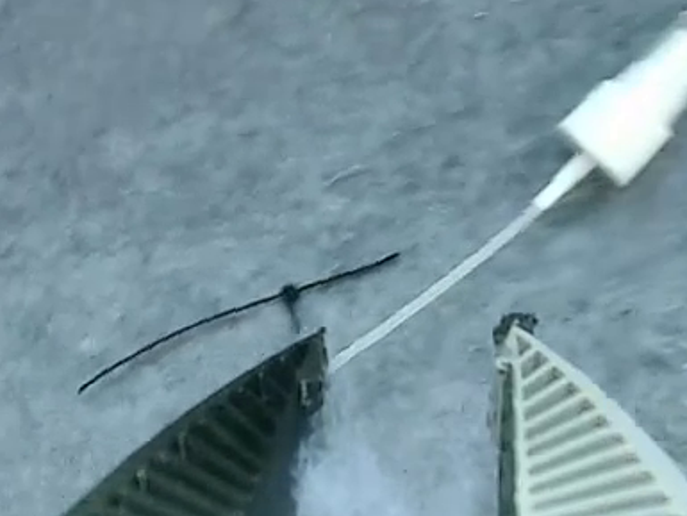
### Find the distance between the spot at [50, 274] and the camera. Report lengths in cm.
about 25.8 centimetres

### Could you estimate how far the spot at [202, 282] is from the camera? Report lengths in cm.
about 24.6 centimetres

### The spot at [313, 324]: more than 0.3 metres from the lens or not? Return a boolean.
false

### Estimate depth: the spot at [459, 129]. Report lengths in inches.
about 8.7 inches

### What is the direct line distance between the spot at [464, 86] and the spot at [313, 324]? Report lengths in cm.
about 8.2 centimetres

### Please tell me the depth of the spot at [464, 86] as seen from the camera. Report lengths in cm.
about 21.8 centimetres

